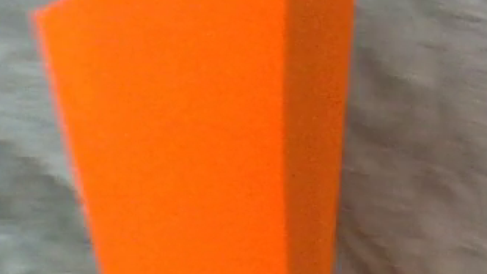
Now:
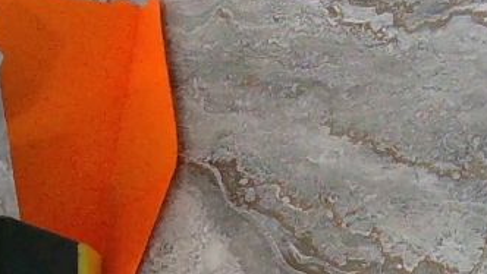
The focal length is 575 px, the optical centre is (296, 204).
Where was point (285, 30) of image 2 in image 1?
out of view
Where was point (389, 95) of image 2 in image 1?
out of view
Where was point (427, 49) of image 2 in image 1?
out of view
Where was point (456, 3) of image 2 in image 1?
out of view
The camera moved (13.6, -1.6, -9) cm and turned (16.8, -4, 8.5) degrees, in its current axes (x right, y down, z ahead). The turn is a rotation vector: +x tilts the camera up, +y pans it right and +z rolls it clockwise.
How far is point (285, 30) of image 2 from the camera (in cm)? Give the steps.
In image 1: out of view, so can't triangulate
Depth ≈ 23.7 cm
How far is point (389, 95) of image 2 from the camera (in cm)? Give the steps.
In image 1: out of view, so can't triangulate
Depth ≈ 20.7 cm
